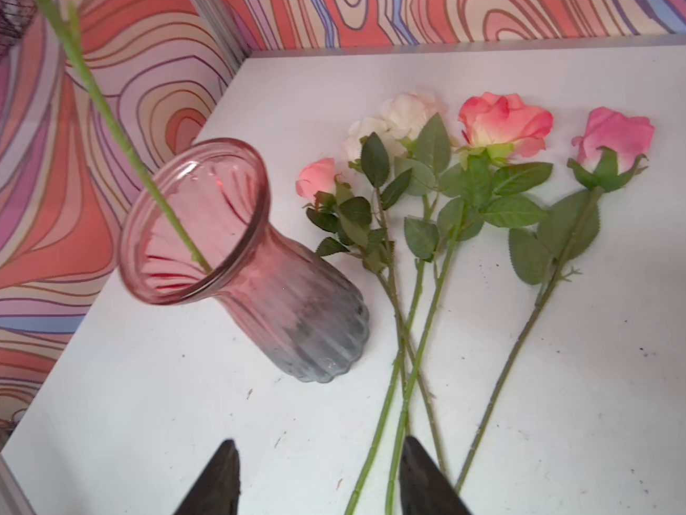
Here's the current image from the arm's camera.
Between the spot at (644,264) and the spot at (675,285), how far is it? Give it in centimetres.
~2.3 centimeters
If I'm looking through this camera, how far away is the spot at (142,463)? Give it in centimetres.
~36.9 centimeters
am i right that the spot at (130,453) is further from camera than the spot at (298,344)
Yes
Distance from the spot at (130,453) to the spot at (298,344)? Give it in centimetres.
~27.7 centimeters
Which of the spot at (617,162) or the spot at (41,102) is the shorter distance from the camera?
The spot at (617,162)
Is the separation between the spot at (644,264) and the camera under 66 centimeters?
Yes
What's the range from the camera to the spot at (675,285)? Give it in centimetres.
~29.4 centimeters
